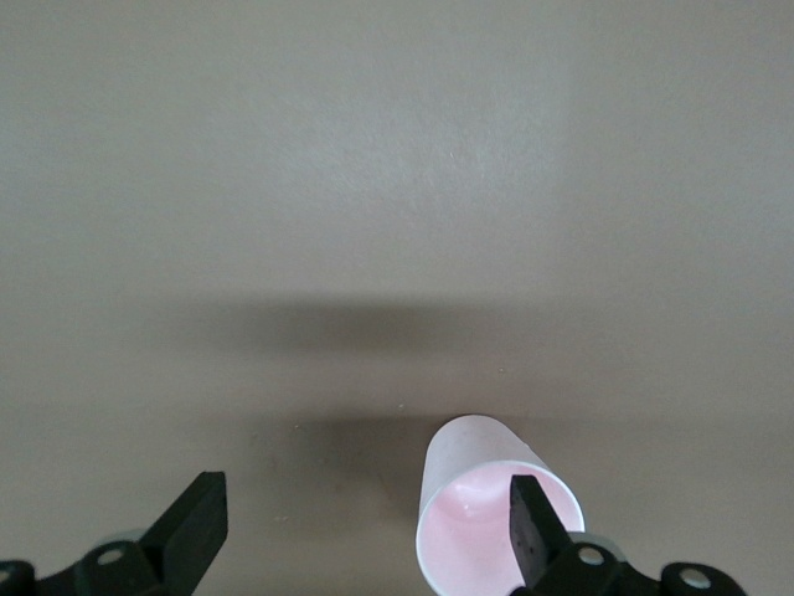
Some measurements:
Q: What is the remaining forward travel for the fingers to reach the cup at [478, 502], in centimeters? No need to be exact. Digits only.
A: 12
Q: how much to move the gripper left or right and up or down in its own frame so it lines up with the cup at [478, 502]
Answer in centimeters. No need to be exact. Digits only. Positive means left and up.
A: (-6, -7)
